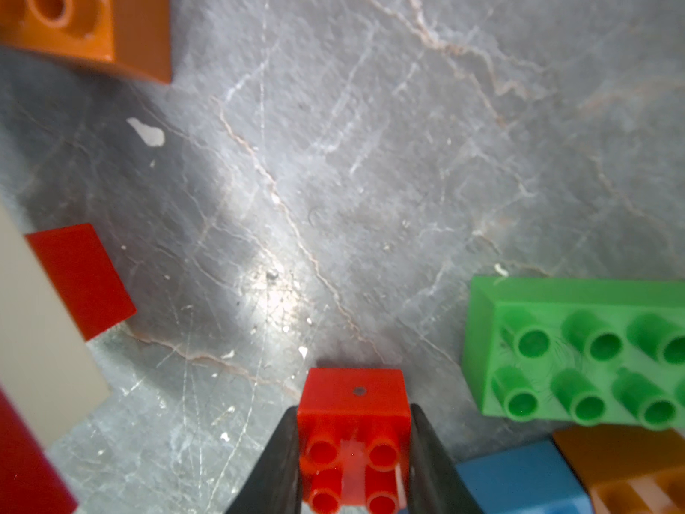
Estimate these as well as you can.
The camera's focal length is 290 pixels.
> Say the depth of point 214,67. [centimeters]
about 8.1 cm
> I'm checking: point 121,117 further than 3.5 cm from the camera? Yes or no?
yes
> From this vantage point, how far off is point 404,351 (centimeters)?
about 9.6 cm
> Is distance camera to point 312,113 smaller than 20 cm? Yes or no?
yes
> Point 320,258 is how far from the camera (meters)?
about 0.091 m
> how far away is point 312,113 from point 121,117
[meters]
about 0.057 m
